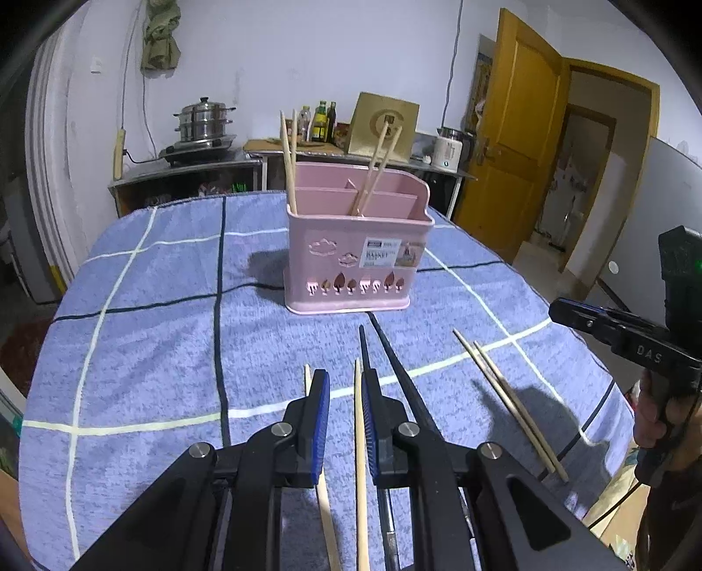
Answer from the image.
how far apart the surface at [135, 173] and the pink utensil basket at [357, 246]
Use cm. approximately 127.2cm
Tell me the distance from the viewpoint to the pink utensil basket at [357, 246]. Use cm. approximately 25.1cm
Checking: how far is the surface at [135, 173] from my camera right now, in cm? approximately 83.0cm
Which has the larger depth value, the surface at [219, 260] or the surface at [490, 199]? the surface at [490, 199]
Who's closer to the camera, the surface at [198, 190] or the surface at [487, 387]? the surface at [487, 387]
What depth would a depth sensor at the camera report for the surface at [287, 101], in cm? approximately 115.5cm
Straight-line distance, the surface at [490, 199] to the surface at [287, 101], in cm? approximately 136.4cm
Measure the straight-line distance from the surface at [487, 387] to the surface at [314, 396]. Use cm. approximately 21.5cm
